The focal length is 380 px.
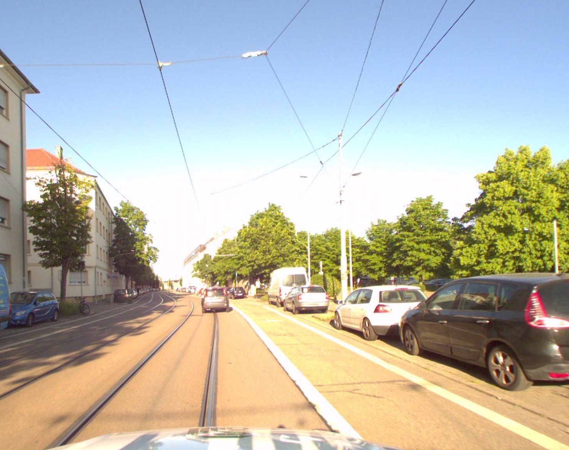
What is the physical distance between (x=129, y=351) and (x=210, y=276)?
211 ft

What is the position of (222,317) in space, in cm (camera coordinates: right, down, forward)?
(-308, 442, 1768)

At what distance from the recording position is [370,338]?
10311mm

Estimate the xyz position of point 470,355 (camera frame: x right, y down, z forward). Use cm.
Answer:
(293, 212, 653)

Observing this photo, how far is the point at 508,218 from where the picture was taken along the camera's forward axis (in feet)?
132

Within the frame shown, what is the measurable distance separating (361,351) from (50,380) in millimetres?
6547

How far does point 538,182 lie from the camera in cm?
4095

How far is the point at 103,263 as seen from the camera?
149 feet

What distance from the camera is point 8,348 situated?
881cm

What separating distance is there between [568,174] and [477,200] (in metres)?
6.80

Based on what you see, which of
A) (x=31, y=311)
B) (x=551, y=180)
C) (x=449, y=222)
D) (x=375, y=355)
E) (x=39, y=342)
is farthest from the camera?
(x=449, y=222)

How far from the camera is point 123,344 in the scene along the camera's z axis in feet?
30.1

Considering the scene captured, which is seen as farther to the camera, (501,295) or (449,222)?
(449,222)

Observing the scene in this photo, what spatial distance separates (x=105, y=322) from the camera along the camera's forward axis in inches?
626

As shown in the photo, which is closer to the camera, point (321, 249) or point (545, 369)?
point (545, 369)

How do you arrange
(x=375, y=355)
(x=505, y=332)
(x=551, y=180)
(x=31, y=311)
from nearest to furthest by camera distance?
(x=505, y=332), (x=375, y=355), (x=31, y=311), (x=551, y=180)

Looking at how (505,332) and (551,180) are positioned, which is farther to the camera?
(551,180)

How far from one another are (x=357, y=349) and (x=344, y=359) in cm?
131

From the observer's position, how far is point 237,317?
17.4 meters

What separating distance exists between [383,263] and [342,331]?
45859 millimetres

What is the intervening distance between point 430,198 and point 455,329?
47230mm

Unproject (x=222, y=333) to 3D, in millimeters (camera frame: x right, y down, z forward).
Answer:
(-2052, 3441, 11654)

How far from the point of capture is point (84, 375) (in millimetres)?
5758
